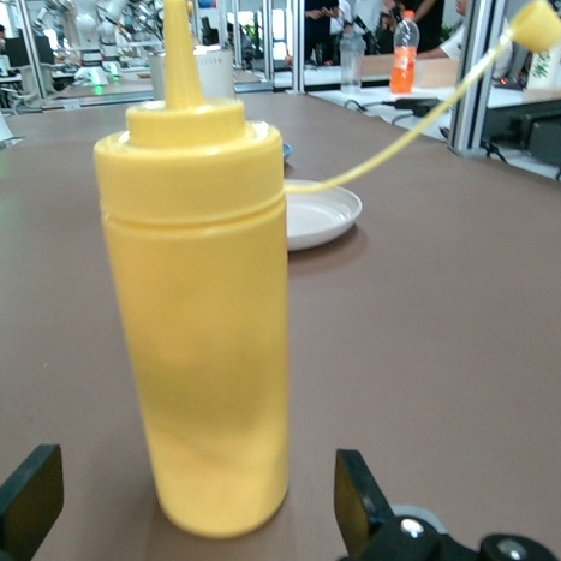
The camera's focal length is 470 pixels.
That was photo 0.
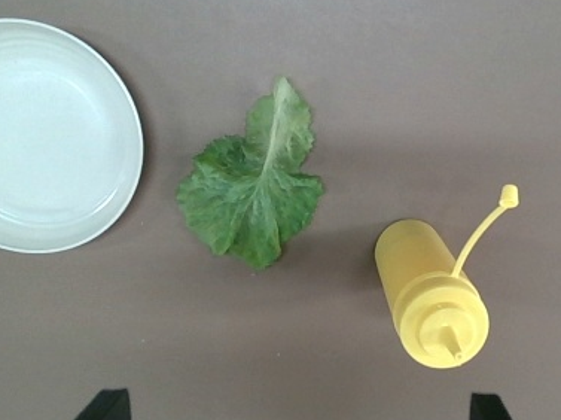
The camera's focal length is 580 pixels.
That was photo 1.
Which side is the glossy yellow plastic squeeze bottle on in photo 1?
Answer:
right
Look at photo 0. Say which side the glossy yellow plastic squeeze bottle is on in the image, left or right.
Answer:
left
